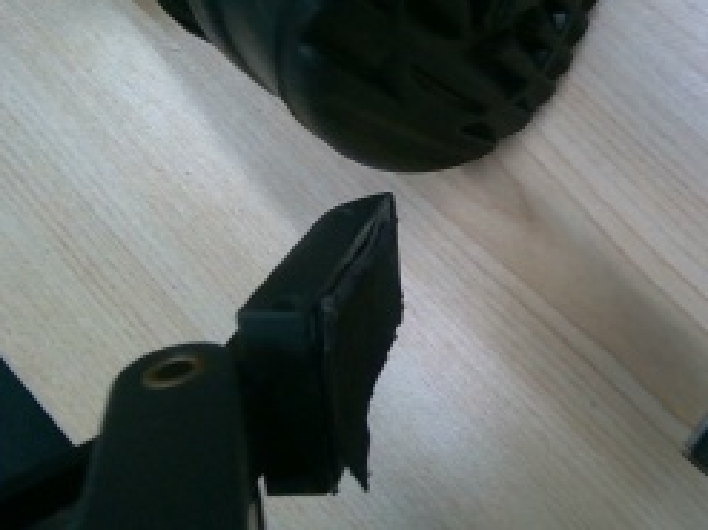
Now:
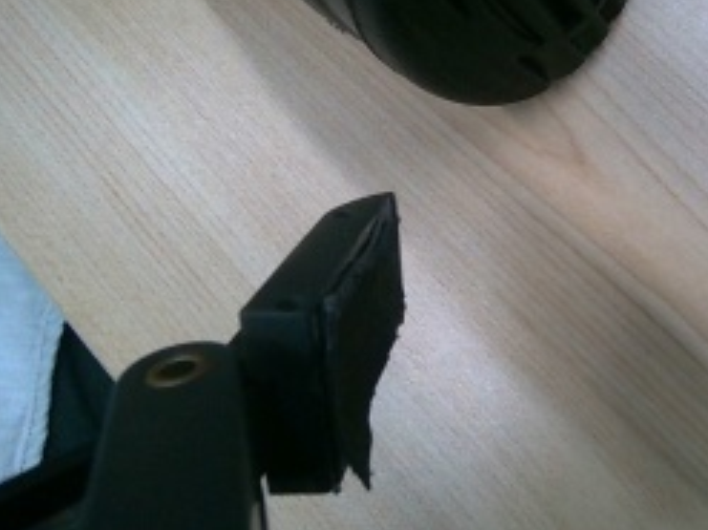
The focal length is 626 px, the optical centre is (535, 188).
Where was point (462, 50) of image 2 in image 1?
[401, 131]
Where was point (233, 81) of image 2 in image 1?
[184, 132]
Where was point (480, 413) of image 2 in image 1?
[431, 465]
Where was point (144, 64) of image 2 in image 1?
[93, 113]
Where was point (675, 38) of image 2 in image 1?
[622, 93]
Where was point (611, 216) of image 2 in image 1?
[559, 270]
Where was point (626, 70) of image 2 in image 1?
[574, 125]
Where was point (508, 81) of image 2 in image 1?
[453, 149]
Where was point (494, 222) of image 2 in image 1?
[445, 275]
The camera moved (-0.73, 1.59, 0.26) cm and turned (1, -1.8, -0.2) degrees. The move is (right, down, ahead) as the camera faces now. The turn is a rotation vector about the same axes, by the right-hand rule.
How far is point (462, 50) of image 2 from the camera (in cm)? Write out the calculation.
In image 1: (401, 131)
Lens distortion: small
Corrected for the turn = (401, 131) rotated by (-1, 1.8, 0.2) degrees = (422, 142)
Parallax in y = 142 − 50 = 92 px
Pixels from centre = 142 − 188 = -46 px
Depth = (focal length × move down − pixels from centre × move ahead) / parallax = (626 × 1.59 − (-46) × 0.26) / 92 = (995.34 − (-11.96)) / 92 = 1007.3 / 92 = 10.9 cm
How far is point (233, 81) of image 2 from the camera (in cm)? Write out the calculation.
In image 1: (184, 132)
Lens distortion: small
Corrected for the turn = (184, 132) rotated by (-1, 1.8, 0.2) degrees = (210, 143)
Parallax in y = 143 − 81 = 62 px
Pixels from centre = 143 − 188 = -45 px
Depth = (focal length × move down − pixels from centre × move ahead) / parallax = (626 × 1.59 − (-45) × 0.26) / 62 = (995.34 − (-11.7)) / 62 = 1007.04 / 62 = 16.2 cm
